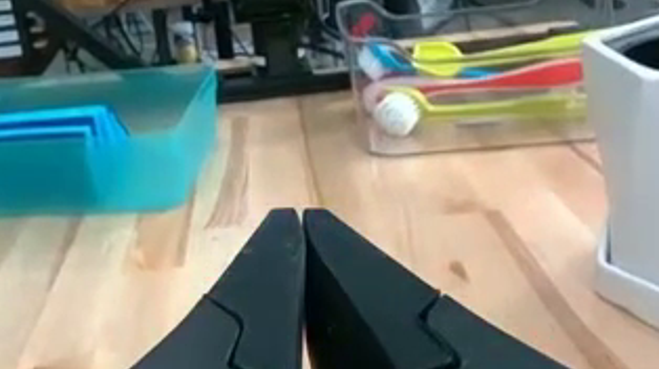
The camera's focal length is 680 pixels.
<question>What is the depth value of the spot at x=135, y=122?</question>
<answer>68.8 centimeters</answer>
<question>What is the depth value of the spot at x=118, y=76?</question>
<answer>67.0 centimeters</answer>
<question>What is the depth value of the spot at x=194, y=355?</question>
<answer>6.3 centimeters</answer>
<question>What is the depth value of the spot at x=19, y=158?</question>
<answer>50.9 centimeters</answer>
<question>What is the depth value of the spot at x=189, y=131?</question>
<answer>54.5 centimeters</answer>
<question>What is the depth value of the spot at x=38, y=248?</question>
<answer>48.5 centimeters</answer>
